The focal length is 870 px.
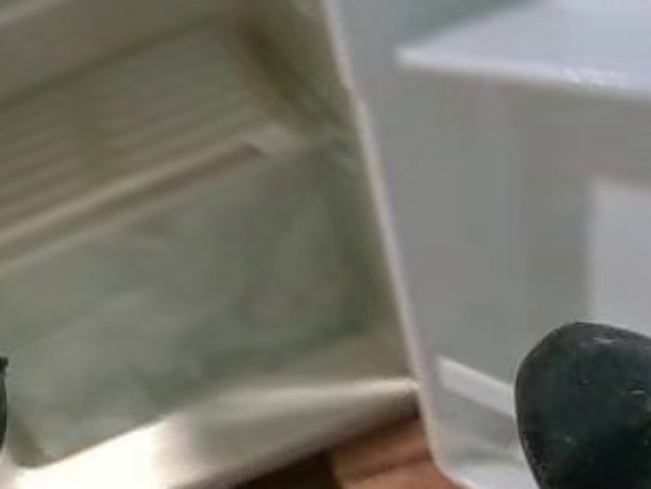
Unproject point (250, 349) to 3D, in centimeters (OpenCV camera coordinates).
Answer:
(-7.5, 10.3, 84.1)

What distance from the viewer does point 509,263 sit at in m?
0.554

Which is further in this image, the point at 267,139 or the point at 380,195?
the point at 267,139

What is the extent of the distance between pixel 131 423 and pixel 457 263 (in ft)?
1.382

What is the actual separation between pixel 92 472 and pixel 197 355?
0.152 meters

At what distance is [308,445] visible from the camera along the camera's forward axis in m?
0.793

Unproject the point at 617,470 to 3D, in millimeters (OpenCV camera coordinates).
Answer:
(28, 22, 85)

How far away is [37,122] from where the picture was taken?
80.6 cm

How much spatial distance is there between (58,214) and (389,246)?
0.304 m

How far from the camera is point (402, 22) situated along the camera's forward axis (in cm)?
45.2

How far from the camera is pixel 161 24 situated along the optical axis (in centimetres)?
87.2

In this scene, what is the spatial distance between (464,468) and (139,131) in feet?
1.283

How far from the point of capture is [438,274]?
54.5cm

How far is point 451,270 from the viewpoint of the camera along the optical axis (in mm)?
546

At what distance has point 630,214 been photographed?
45.6cm

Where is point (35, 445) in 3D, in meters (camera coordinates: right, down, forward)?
(-0.283, 0.195, 0.802)

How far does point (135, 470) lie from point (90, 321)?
0.496ft

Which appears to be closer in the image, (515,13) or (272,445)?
(515,13)

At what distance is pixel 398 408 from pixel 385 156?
38.0 centimetres

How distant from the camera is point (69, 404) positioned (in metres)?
0.796
